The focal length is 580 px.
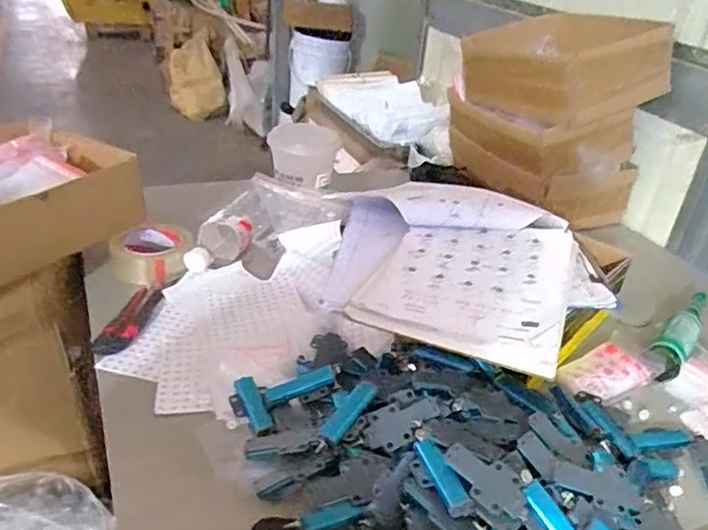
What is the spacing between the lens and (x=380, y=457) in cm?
55.1

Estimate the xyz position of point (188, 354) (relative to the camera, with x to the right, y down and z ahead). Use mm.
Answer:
(-196, 106, 714)

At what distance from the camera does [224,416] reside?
0.641 meters

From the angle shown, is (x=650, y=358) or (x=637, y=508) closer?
(x=637, y=508)

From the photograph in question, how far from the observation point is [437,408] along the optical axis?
23.20 inches

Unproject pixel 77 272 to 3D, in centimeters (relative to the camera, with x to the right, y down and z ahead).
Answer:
(-37.1, 1.0, 82.7)

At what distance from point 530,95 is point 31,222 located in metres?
0.787

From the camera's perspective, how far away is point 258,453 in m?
0.582

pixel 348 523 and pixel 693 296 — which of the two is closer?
pixel 348 523

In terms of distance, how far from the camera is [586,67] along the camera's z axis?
92.5 centimetres

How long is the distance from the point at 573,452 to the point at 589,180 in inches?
24.93

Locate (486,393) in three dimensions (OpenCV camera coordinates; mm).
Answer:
(145, 140, 621)

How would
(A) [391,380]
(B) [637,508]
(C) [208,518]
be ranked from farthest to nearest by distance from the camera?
1. (A) [391,380]
2. (C) [208,518]
3. (B) [637,508]

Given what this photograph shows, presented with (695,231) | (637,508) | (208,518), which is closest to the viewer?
(637,508)

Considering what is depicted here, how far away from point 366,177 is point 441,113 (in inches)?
12.71

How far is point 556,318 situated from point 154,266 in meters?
0.571

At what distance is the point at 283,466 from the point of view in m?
0.564

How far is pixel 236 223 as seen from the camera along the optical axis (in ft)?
3.018

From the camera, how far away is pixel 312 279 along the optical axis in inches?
32.13

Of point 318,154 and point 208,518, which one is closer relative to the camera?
point 208,518

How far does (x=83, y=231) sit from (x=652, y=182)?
99.6cm

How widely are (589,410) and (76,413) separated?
73.3 centimetres

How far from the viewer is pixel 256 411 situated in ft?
2.107
